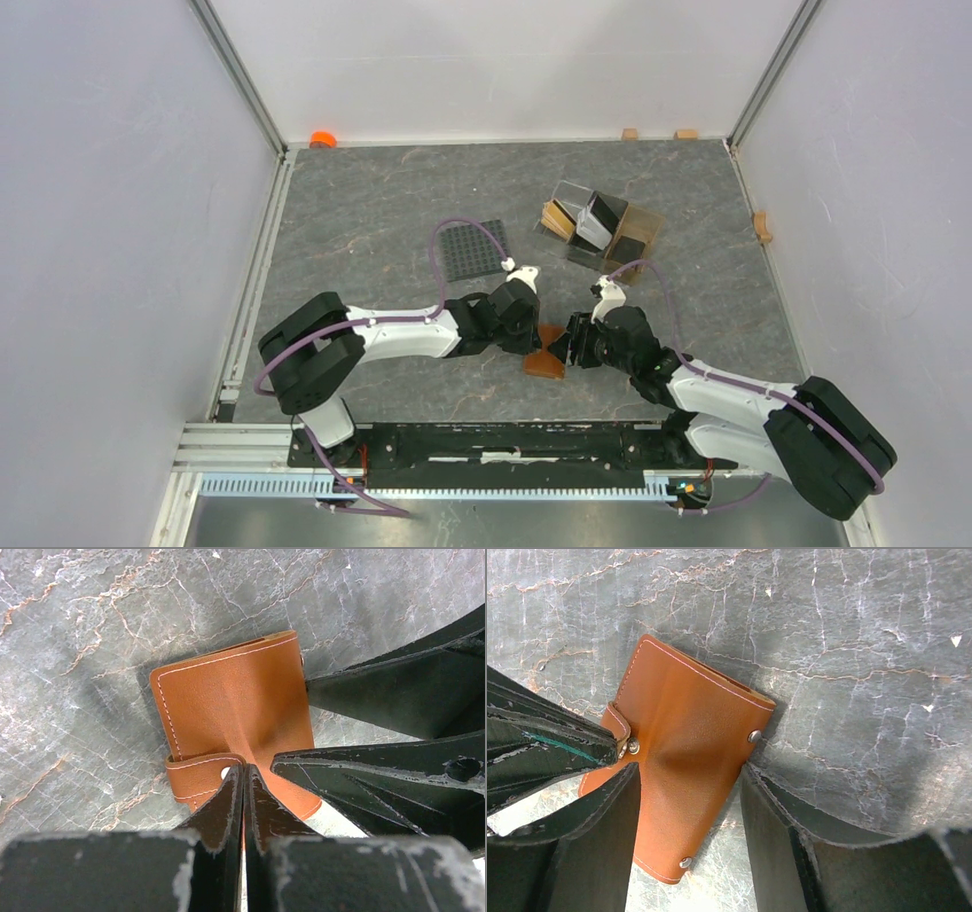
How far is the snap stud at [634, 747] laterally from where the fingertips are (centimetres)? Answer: 2.8 centimeters to the left.
